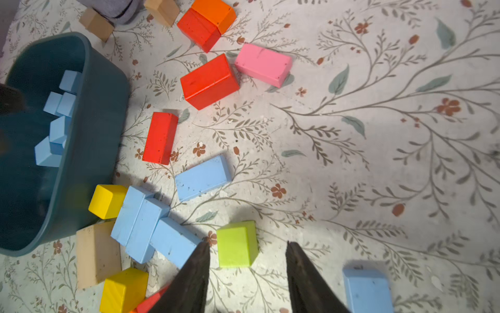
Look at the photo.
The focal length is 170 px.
Input: When you look at this picture and think about how far things are from the camera, which would you say is nearer, the green block near (x=237, y=236) or the long blue brick near (x=153, y=210)?
[a] the long blue brick
[b] the green block
Output: b
Input: Tell me if the blue block near (x=209, y=175) would slide into a 4.6 centimeters opening without touching the sides.
[a] Yes
[b] No
Output: a
Input: distance from camera to the tan cube near (x=98, y=249)?
[a] 71.5 centimeters
[b] 37.8 centimeters
[c] 10.6 centimeters
[d] 20.0 centimeters
Output: d
Input: In this picture, how far from the camera is the blue block near (x=209, y=175)?
[a] 58.7 centimeters
[b] 40.3 centimeters
[c] 27.6 centimeters
[d] 18.9 centimeters
Output: d
Input: Quick check: how far is the tan cube near (x=98, y=249) from the green block near (x=237, y=236)?
[a] 25.5 centimeters
[b] 17.2 centimeters
Output: b
